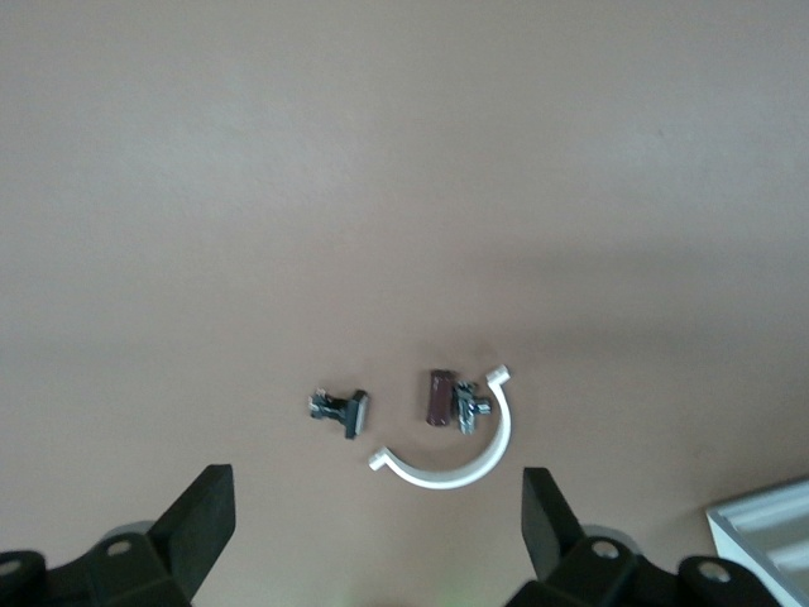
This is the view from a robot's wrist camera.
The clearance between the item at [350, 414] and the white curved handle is 4cm.
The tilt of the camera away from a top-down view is 12°.
